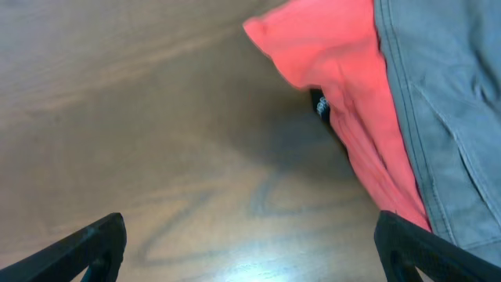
How much should the end effector move right or left, up or down, and forward or back to get to the navy cloth seen at (441,34)? A rough figure will do. -> right 0.18 m, up 0.06 m, forward 0.19 m
